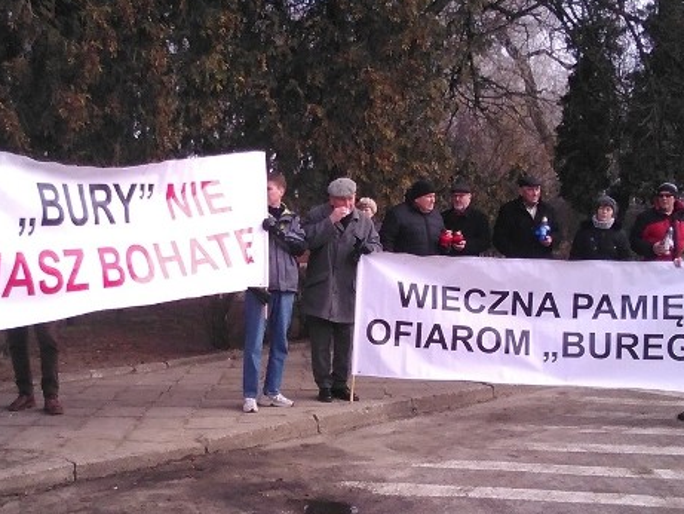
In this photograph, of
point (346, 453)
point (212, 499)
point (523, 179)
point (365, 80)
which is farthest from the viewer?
point (365, 80)

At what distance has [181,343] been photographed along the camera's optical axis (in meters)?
14.0

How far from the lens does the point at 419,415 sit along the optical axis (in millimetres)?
9842

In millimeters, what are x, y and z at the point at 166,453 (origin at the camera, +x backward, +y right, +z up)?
(-7816, -1243, -1397)

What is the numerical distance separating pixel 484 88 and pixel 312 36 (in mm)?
5809

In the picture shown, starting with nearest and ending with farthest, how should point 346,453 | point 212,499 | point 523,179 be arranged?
1. point 212,499
2. point 346,453
3. point 523,179

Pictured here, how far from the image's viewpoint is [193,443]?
802 cm

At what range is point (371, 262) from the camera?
30.5 feet

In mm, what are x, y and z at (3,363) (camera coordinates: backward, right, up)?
(-11821, -3654, -1143)

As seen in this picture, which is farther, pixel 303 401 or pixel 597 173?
pixel 597 173

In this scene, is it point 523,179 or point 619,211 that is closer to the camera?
point 523,179

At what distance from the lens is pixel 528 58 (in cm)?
1943

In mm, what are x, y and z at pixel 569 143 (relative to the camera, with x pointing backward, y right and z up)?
(-18330, 3639, 1815)

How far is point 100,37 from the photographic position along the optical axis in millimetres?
10575

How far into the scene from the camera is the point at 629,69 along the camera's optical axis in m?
17.1

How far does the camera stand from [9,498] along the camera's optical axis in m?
6.87

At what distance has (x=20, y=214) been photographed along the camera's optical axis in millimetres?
7532

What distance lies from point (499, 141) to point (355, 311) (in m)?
10.9

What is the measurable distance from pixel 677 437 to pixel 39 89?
658 cm

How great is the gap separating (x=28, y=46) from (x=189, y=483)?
5.16m

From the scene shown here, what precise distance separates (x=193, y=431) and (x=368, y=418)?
5.56 feet

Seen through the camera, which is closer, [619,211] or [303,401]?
[303,401]

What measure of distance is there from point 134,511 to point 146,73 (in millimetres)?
5638
